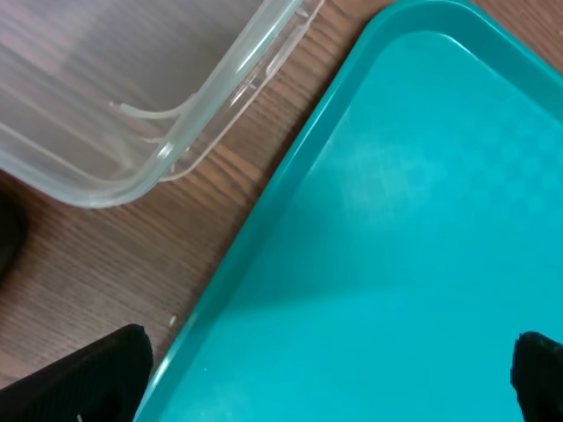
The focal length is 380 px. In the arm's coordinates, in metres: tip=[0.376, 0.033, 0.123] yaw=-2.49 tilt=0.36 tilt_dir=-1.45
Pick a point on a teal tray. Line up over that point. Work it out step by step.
Teal tray: at (470, 218)
Where the gripper would land: (289, 238)
Offset right in the picture ≈ 0.113 m
Offset up in the picture ≈ 0.009 m
Picture right, in the arm's axes = (cos(yaw), sin(yaw)) = (cos(-2.49), sin(-2.49)) = (-0.795, -0.606)
Picture up, in the arm's axes = (-sin(yaw), cos(yaw)) = (0.606, -0.795)
Move = offset right · picture right + offset up · picture up = 0.113 · (-0.795, -0.606) + 0.009 · (0.606, -0.795) = (-0.084, -0.076) m
Target = tip + move = (0.376, 0.033) + (-0.084, -0.076) = (0.292, -0.043) m
Length of the move = √((-0.084)² + (-0.076)²) = 0.113 m
Lined up before the move (within 0.02 m)? 0.113 ≥ 0.02, so no
